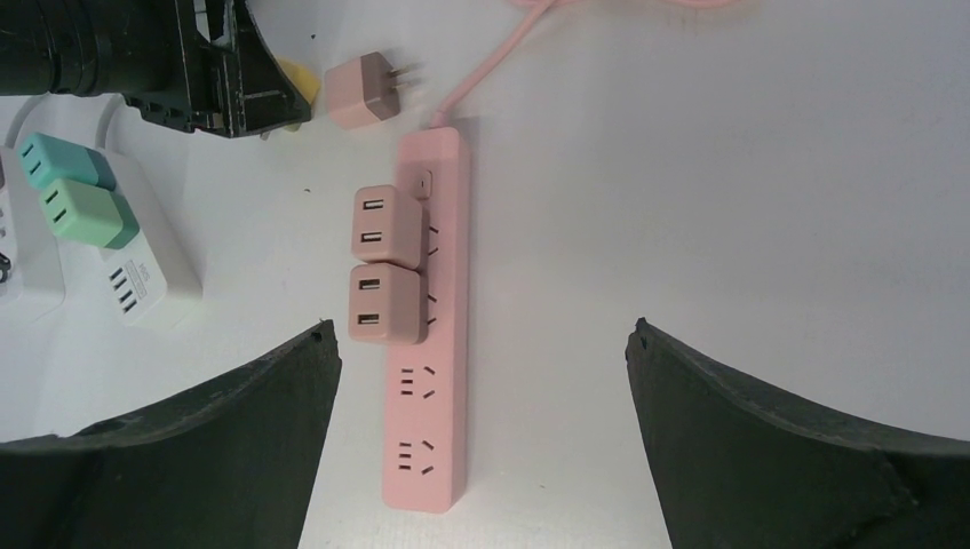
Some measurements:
From the TCP, which is closer: the pink power strip at (426, 414) or the plug at (362, 80)?
pink power strip
